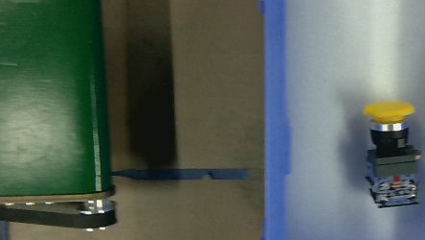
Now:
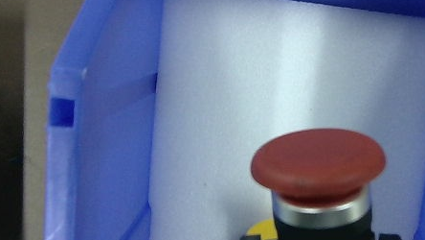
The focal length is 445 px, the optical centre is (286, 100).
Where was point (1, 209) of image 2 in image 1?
[159, 127]
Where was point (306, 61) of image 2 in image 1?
out of view
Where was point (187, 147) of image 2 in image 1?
[307, 54]
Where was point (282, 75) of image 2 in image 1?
out of view
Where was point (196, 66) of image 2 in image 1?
out of view
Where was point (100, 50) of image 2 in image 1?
out of view
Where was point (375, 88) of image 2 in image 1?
out of view
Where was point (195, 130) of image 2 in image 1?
[312, 40]
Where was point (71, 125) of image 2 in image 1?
out of view
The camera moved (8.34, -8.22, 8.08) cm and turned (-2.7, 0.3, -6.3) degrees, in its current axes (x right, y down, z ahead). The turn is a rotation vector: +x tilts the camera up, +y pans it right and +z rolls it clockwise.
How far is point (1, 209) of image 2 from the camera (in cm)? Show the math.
In image 1: (159, 127)
Lens distortion: small
Corrected for the turn = (159, 127) rotated by (2.7, -0.3, 6.3) degrees = (156, 92)
Shift in x = 156 - 1 = 155 px
Pixels from centre = 156 - 286 = -130 px
Depth = (focal length × move right - pixels from centre × move ahead) / shift = (445 × 8.34 - (-130) × 8.08) / 155 = (3711.3 - (-1050.4)) / 155 = 4761.7 / 155 = 30.7 cm
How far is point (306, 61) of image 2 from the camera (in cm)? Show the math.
In image 1: out of view, so can't triangulate
Depth ≈ 27.9 cm
